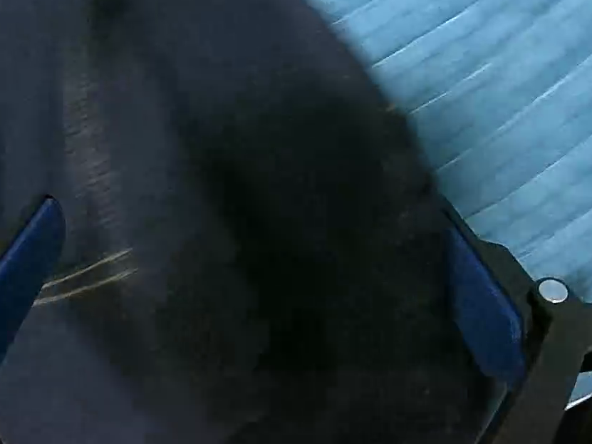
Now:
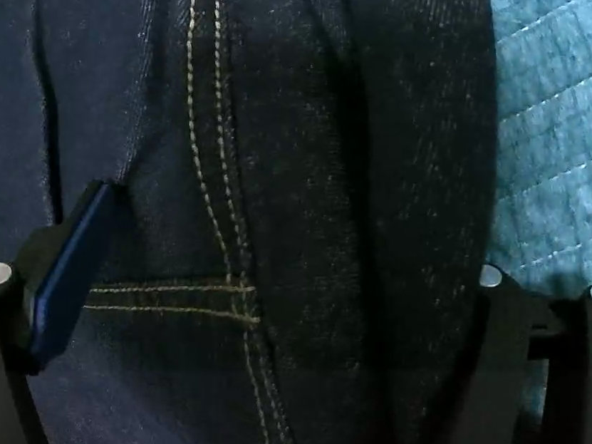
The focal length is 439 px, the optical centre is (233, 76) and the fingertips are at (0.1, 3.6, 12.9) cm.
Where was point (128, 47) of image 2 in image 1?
[37, 112]
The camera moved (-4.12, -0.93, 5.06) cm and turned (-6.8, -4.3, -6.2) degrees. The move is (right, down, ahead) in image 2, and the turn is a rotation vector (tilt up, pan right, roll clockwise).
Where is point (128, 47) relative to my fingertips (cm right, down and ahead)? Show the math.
Same point in image 1: (37, 112)
Lens distortion: too large to triangulate
Estimated depth ≈ 12.8 cm
Right of the camera = (x - centre x) * depth / focal length = (128 - 233) * 12.8 / 439 = -3.1 cm
Down from the camera = (y - centre y) * depth / focal length = (47 - 76) * 12.8 / 439 = -0.8 cm
Offset = (right, down, depth) - fingertips = (-3.1, -0.8, 12.8) - (0.1, 3.6, 12.9) = (-3.2, -4.4, -0.1) cm
Between the fingers? no
